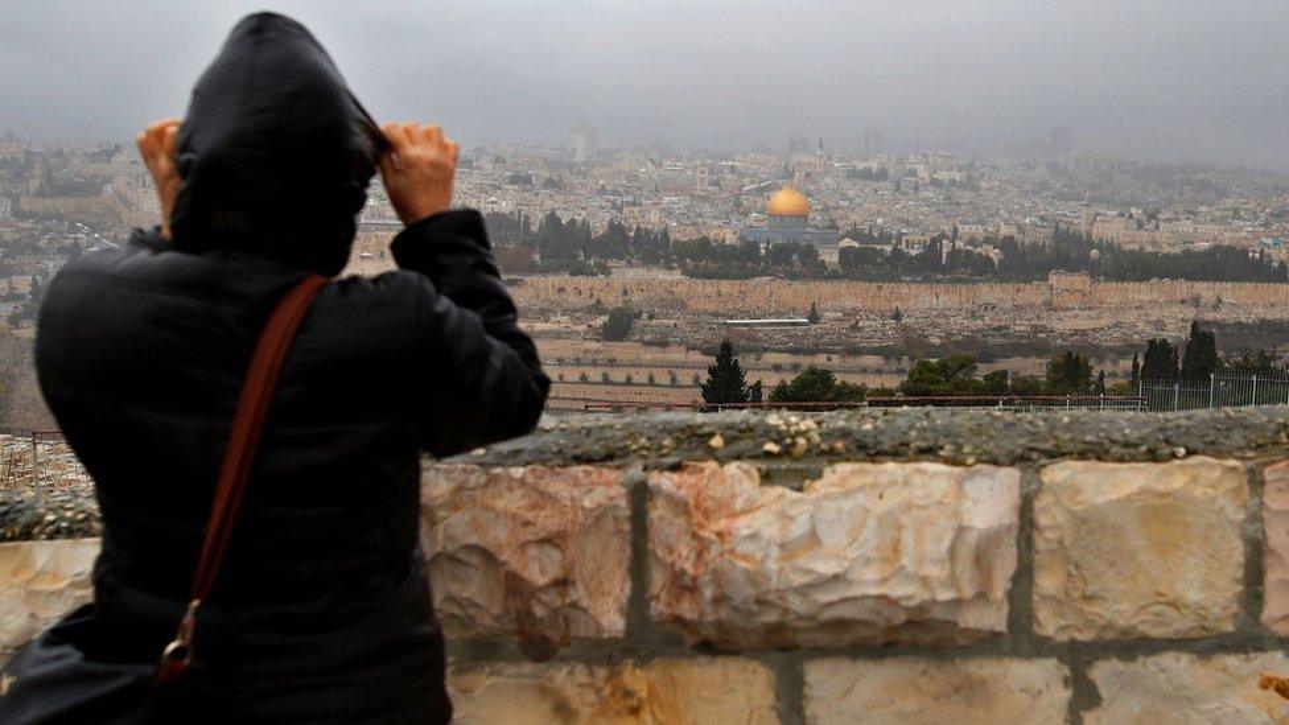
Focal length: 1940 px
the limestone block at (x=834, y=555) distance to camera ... 3196 mm.
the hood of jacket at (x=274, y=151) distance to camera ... 2607 mm.
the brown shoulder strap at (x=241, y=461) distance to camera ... 2562 mm.
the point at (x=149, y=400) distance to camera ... 2603 mm.
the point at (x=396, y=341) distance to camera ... 2591 mm.
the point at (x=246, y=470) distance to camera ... 2567 mm.
